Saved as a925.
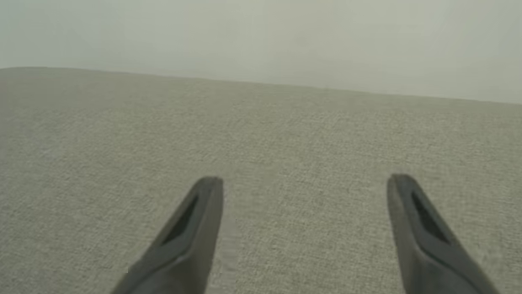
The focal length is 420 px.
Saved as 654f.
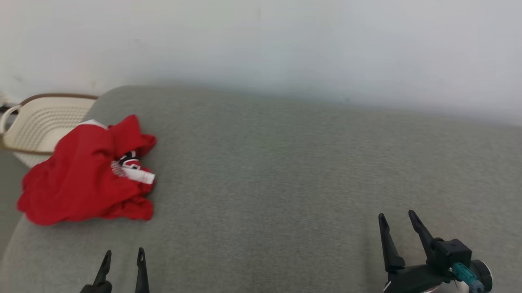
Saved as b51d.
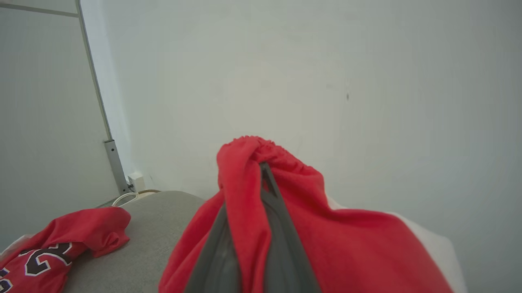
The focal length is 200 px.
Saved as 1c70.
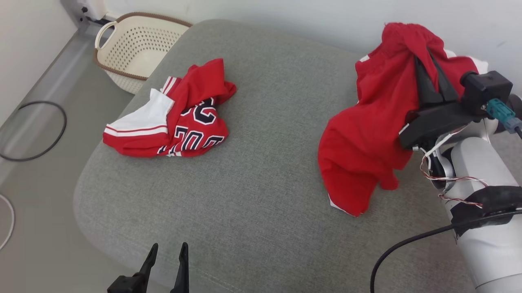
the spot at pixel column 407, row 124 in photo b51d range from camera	30.2 centimetres.
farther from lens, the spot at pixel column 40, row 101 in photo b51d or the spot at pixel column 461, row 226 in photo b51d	The spot at pixel column 40, row 101 in photo b51d.
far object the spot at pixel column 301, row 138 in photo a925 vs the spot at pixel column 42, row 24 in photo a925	The spot at pixel column 42, row 24 in photo a925.
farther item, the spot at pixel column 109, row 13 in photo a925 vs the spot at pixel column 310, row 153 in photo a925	The spot at pixel column 109, row 13 in photo a925.
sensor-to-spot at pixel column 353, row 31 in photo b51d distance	31.1 centimetres.
